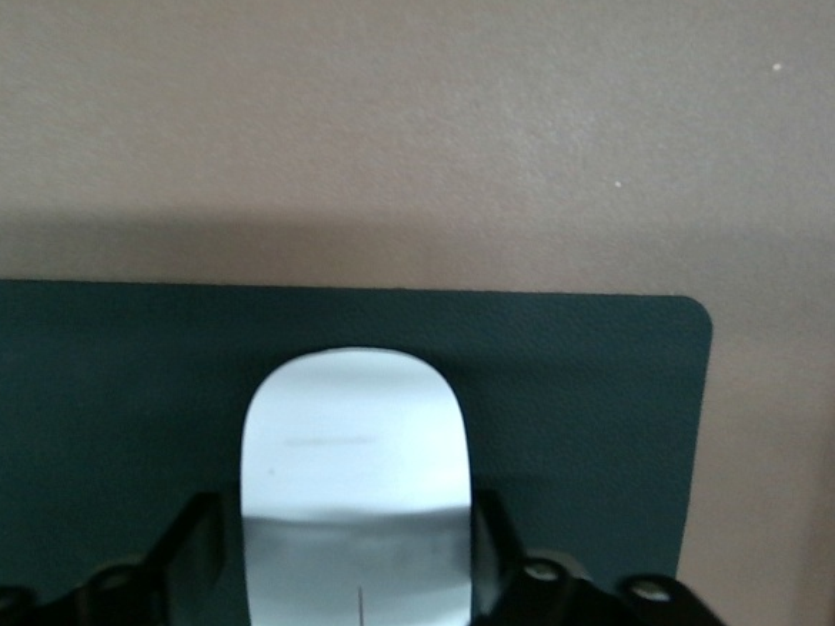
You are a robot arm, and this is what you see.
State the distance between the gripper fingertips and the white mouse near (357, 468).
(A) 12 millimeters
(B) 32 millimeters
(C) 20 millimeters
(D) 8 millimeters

(B) 32 millimeters

